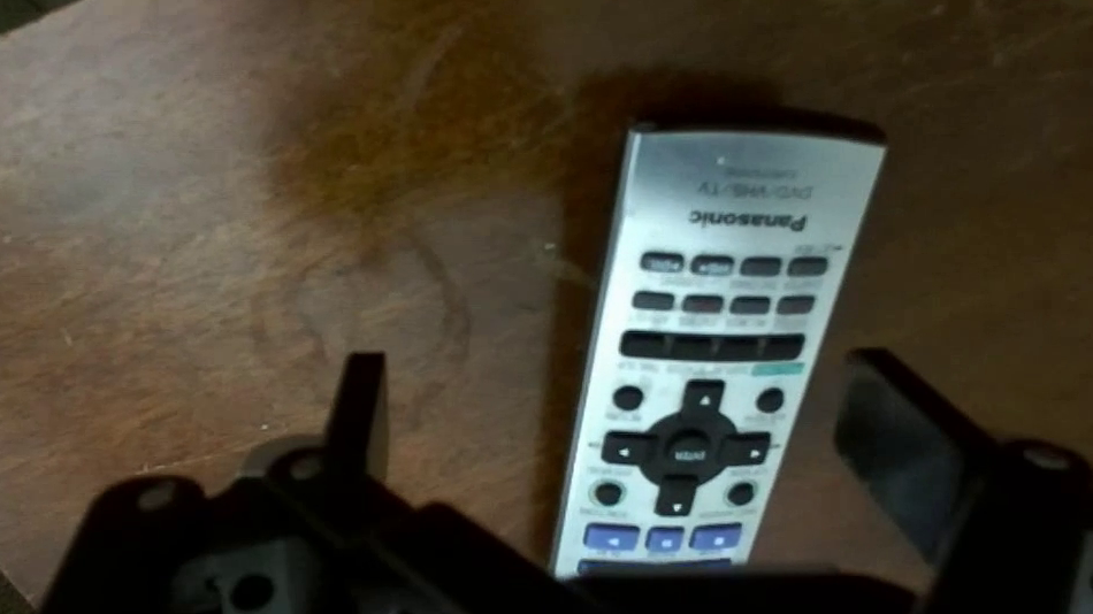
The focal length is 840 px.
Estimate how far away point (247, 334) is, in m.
0.200
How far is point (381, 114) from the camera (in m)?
0.182
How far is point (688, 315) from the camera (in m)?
0.179
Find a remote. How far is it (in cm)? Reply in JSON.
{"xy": [742, 196], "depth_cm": 16.7}
